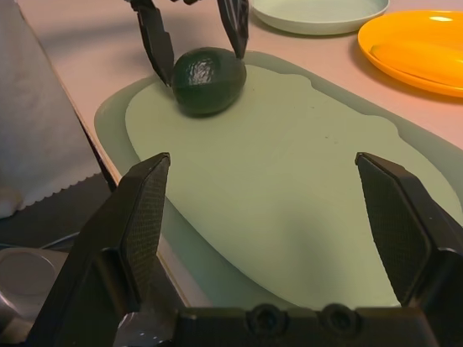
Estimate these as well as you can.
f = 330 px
depth from camera for the curved yellow toy banana at pixel [453, 67]
Give it in centimetres.
Answer:
About 30.9cm
width of the avocado at pixel [208, 74] in centimetres?
Answer:
About 6.5cm
distance camera the avocado at pixel [208, 74]
Give it in centimetres.
Answer:
About 28.0cm
